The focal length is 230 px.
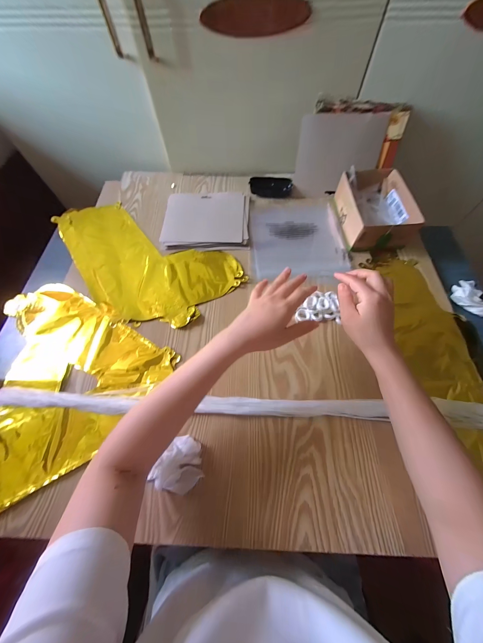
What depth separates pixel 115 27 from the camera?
1.446ft

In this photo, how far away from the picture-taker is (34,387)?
40.3cm

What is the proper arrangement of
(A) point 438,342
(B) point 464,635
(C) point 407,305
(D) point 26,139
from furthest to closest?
(D) point 26,139
(C) point 407,305
(A) point 438,342
(B) point 464,635

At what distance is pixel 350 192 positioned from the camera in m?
0.51

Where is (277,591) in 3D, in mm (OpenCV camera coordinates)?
(36, 274, 232)

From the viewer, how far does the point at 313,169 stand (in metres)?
0.57

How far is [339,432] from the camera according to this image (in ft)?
1.17

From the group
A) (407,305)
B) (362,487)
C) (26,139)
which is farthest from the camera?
(26,139)

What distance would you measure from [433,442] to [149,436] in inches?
12.99

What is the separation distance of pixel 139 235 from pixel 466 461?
691 millimetres

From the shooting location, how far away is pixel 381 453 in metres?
0.34

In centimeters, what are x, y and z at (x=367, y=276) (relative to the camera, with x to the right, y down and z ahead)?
(17.8, -6.4, 32.2)

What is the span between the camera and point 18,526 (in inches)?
12.32

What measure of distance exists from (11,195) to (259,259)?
104.2 centimetres

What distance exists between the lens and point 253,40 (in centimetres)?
47.4

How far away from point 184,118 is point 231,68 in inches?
5.67

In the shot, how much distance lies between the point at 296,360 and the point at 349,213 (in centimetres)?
35.2

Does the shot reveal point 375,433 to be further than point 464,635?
Yes

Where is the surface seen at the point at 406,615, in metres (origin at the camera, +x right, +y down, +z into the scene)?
(0.311, 0.554, 0.431)

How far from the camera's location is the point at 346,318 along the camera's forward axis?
0.31 meters

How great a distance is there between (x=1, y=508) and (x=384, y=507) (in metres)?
0.54

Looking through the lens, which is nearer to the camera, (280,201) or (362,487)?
(362,487)

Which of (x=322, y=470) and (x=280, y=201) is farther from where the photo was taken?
(x=280, y=201)
